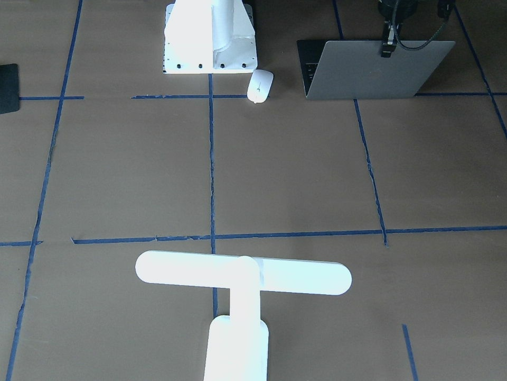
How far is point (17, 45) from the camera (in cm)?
104.7
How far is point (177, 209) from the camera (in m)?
0.859
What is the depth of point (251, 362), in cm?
41.6
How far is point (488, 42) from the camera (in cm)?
112.7
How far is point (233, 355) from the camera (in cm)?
41.9
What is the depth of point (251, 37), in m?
1.069
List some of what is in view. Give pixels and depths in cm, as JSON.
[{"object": "white computer mouse", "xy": [260, 84], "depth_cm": 99.2}, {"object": "white desk lamp", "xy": [237, 345], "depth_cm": 42.3}]
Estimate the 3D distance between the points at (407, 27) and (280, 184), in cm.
69.5
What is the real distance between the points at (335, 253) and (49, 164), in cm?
71.4
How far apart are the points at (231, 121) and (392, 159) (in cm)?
43.0
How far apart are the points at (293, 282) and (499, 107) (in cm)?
93.8
